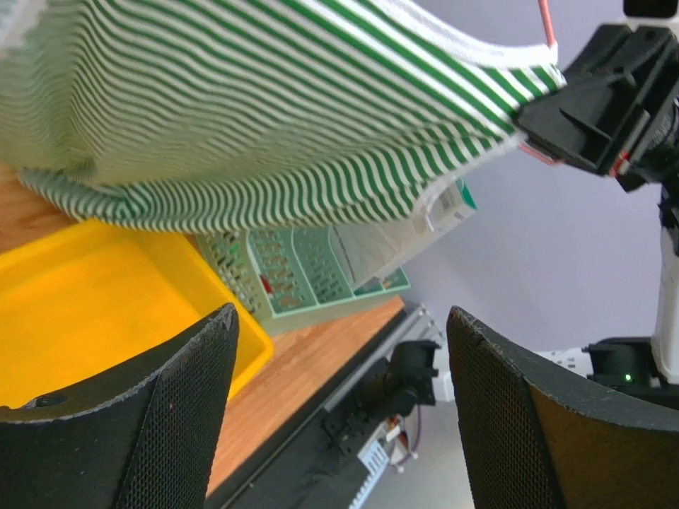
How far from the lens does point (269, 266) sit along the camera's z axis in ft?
2.177

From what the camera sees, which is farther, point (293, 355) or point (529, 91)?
point (293, 355)

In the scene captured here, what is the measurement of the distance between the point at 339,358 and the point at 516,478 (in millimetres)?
654

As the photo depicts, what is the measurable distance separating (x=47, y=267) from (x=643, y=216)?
0.830m

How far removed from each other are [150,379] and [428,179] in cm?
24.7

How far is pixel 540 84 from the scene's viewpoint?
29.3 centimetres

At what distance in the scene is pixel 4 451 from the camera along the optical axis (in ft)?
0.159

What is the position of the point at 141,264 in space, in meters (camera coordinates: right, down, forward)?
(-0.248, 0.012, 0.574)

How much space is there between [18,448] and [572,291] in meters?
0.879

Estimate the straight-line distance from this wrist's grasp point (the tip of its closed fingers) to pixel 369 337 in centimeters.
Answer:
67.2

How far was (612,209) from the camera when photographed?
73.6 cm

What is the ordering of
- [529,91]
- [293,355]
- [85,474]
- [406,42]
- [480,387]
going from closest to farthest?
[85,474] → [480,387] → [406,42] → [529,91] → [293,355]

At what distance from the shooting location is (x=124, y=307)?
1.745 ft

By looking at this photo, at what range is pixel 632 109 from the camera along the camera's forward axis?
313mm

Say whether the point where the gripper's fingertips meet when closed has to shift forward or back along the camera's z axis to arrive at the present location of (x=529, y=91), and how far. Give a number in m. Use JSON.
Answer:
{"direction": "forward", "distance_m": 0.144}

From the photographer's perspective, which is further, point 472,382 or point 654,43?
point 654,43

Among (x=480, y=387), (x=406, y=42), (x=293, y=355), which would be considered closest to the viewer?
(x=480, y=387)

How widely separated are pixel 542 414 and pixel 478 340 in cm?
3.8

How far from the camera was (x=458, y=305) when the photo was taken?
0.916m

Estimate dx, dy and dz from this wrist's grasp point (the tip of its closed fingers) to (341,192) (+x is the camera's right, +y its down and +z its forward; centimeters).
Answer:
(0.1, -6.4, 17.3)

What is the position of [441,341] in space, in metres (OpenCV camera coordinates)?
(0.214, 0.181, 0.956)

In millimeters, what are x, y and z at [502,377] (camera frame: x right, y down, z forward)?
(35, 26, 97)

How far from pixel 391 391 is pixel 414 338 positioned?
10.91 inches

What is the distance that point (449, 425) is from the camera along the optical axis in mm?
830

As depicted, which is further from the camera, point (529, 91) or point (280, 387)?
point (280, 387)

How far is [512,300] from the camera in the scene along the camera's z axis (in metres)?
0.861

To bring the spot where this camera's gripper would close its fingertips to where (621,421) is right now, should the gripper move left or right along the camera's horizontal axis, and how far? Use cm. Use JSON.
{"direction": "right", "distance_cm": 3.8}
